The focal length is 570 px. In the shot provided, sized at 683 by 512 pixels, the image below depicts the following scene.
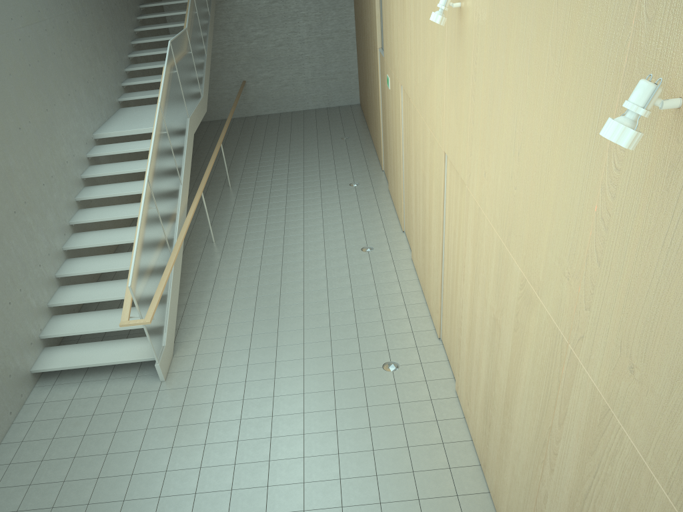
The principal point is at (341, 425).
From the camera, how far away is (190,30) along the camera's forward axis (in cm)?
965

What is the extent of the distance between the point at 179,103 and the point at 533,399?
7.67 m

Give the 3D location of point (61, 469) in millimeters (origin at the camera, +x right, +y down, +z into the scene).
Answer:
(-2688, 423, 5430)

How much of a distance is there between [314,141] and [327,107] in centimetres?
327

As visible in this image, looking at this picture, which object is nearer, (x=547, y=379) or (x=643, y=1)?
(x=643, y=1)

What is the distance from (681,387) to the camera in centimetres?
184

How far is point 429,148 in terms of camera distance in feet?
19.3

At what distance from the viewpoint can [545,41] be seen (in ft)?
8.65

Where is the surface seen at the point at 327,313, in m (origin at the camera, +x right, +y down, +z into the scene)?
(-0.18, -1.42, 7.19)

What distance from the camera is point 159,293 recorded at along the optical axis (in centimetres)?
614

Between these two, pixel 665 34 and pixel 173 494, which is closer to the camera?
pixel 665 34

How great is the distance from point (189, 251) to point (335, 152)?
16.9 ft

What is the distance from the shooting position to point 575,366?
267cm

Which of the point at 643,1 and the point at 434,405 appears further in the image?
the point at 434,405

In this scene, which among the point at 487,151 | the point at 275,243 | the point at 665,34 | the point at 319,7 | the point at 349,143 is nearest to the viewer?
the point at 665,34

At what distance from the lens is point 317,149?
1266 cm

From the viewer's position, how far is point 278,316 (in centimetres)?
725

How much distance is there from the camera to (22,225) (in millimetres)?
6643

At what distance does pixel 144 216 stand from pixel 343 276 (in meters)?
2.76

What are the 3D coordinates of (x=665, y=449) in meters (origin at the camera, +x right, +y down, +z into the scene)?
(1.13, 0.08, 1.97)

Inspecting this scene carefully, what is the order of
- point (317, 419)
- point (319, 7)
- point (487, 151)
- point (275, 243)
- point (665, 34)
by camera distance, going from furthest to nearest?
point (319, 7)
point (275, 243)
point (317, 419)
point (487, 151)
point (665, 34)

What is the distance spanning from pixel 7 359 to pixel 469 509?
5.05 metres

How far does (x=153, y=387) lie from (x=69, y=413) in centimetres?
90
